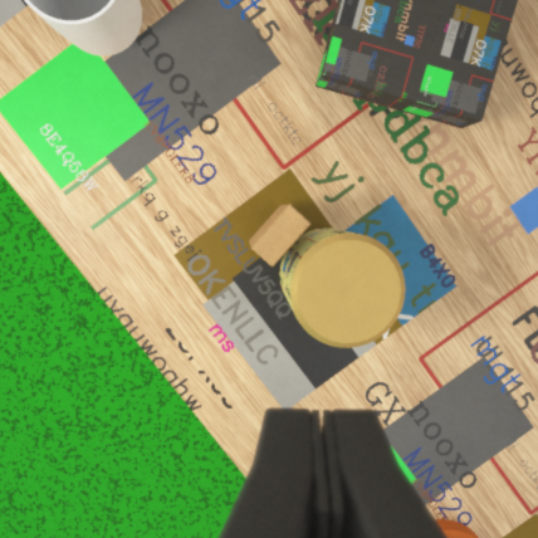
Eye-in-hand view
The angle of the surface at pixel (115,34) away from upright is 2 degrees.
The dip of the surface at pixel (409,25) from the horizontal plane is 0 degrees.
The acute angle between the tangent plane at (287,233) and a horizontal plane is 0 degrees.
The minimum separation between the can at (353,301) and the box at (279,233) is 0.8 centimeters.
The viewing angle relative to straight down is 6 degrees.
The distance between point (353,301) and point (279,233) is 6.4 centimeters.
